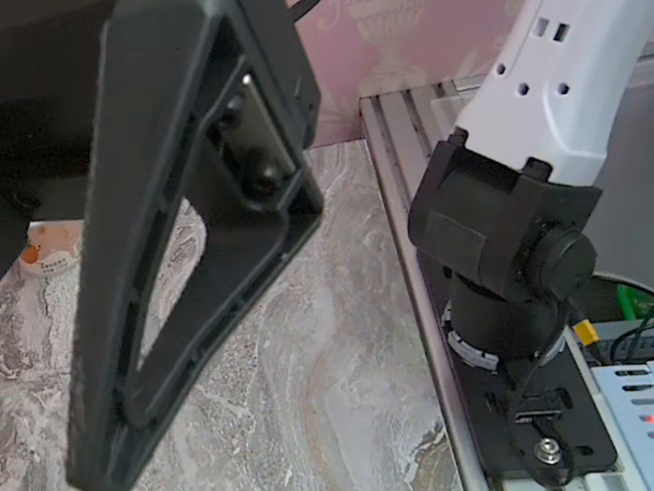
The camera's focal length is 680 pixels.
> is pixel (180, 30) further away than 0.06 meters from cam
yes
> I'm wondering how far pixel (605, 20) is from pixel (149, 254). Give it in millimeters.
~341 millimeters
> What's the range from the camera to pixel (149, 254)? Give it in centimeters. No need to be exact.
~11 centimeters
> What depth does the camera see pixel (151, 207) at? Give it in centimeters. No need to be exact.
~11 centimeters
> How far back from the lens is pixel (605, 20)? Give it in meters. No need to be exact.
~0.40 meters
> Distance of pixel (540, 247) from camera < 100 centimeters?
yes
